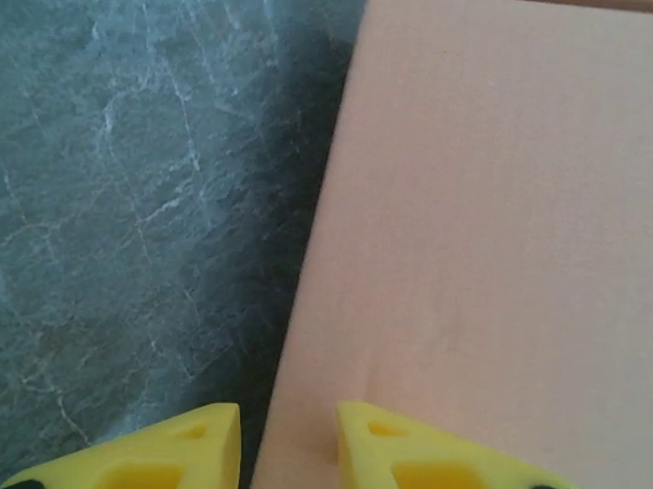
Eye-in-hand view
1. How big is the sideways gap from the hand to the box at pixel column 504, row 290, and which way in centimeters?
right: 4.1
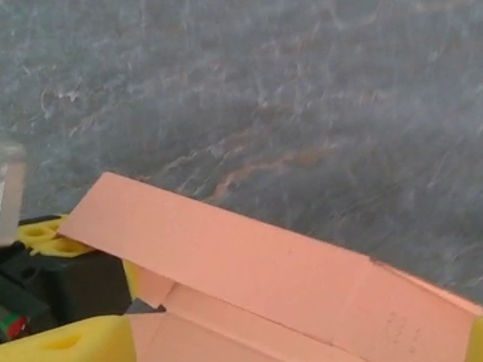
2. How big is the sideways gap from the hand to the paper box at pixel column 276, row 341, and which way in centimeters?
left: 1.3
